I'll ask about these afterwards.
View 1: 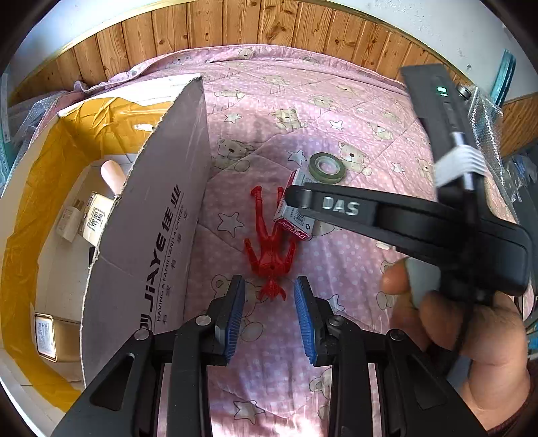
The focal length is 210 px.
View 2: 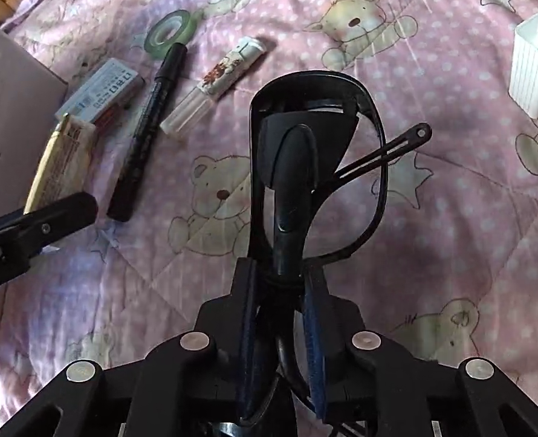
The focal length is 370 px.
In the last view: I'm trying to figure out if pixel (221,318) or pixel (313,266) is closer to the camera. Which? pixel (221,318)
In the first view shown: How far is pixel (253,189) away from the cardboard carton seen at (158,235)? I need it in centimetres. 13.1 cm
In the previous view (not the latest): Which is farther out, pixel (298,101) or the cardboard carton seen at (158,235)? pixel (298,101)
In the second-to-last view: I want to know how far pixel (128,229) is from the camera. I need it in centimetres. 8.1 cm
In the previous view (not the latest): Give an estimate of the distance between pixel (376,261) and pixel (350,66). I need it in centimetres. 57.0 cm
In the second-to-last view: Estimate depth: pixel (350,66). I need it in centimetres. 43.1 cm
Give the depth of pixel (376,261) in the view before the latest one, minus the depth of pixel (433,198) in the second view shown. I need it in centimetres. 6.3 cm
